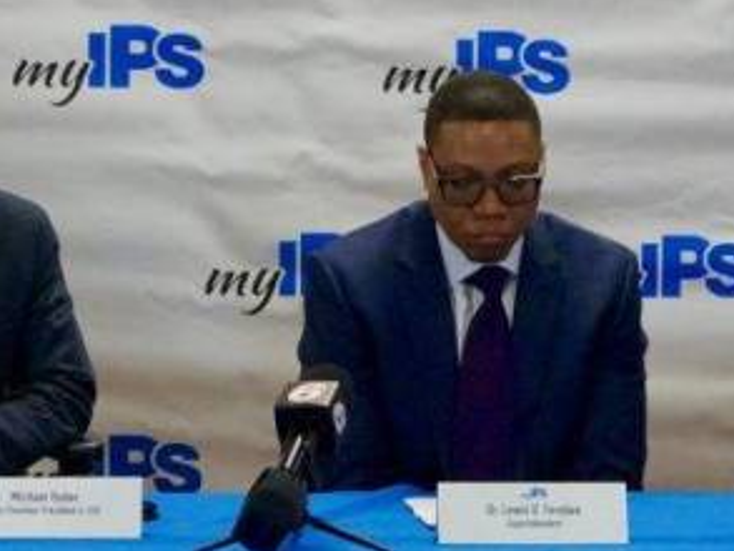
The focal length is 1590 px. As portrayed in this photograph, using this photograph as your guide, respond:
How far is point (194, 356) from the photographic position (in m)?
3.72

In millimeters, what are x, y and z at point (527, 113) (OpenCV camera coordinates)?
(277, -279, 2735)

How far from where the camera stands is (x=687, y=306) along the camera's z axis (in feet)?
12.2

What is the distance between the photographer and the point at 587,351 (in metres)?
2.79

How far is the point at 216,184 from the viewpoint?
3690mm

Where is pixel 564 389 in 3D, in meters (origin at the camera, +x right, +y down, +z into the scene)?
(0.35, 0.20, 2.77)

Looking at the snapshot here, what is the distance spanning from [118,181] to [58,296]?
76 cm

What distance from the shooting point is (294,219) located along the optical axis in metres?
3.69

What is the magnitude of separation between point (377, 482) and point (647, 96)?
1406mm

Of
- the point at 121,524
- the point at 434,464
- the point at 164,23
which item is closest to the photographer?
the point at 121,524

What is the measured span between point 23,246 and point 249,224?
834 mm

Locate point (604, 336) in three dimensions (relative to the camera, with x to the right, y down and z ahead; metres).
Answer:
(0.43, 0.11, 2.83)

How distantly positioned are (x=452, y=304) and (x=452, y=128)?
0.31 m

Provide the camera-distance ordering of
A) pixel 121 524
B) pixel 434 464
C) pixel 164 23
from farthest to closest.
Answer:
pixel 164 23, pixel 434 464, pixel 121 524

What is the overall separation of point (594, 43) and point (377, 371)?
1.24m

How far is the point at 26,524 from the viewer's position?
202 centimetres

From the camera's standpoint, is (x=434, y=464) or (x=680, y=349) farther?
(x=680, y=349)

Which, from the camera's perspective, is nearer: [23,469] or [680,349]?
[23,469]

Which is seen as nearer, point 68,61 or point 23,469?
point 23,469

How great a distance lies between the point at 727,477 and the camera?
374cm

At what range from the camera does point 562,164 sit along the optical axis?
370 cm

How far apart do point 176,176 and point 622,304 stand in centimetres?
125

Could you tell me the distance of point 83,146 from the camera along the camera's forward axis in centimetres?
369
